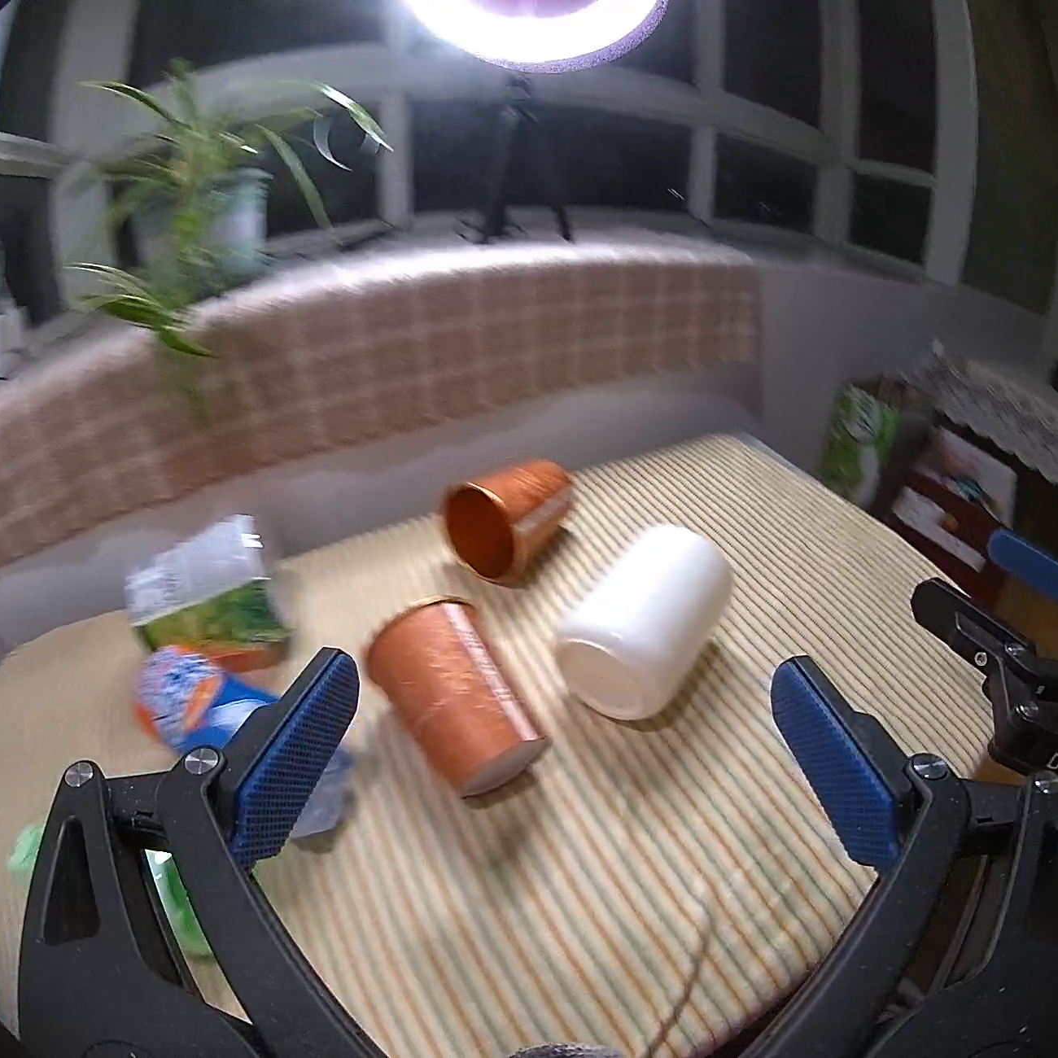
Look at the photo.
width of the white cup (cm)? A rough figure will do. Looks like 6 cm.
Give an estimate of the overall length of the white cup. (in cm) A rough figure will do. It comes to about 11 cm.
